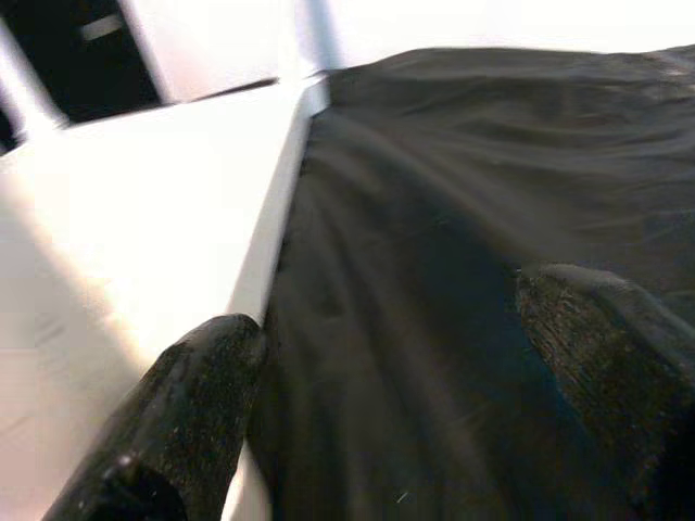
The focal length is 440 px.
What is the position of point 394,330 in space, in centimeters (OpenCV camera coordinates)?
(2.3, 3.7, 21.8)

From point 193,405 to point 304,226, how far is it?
0.815ft

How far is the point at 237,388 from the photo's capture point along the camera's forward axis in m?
0.084

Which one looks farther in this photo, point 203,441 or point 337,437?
point 337,437

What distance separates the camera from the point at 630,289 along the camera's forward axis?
7.6cm

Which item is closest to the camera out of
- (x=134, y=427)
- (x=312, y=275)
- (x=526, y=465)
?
(x=134, y=427)

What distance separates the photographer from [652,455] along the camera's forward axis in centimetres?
6.5

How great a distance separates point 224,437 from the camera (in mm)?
76

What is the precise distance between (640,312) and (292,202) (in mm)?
293

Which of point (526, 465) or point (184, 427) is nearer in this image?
point (184, 427)

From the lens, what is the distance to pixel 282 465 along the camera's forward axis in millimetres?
167

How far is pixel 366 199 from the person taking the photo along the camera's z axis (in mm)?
324

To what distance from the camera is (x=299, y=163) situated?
0.397 metres

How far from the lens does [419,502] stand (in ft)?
0.494

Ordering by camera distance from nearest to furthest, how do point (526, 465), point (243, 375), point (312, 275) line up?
point (243, 375) < point (526, 465) < point (312, 275)

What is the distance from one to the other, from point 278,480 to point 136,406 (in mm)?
115

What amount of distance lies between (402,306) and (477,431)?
7.7 centimetres

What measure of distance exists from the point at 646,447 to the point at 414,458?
111 millimetres

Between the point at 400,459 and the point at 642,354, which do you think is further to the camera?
the point at 400,459

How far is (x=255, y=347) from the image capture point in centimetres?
9.7

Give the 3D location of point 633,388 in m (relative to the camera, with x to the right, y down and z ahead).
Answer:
(0.044, 0.020, 0.067)

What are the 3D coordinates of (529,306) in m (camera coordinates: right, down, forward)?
(0.040, 0.011, 0.098)

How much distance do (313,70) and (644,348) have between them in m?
0.474
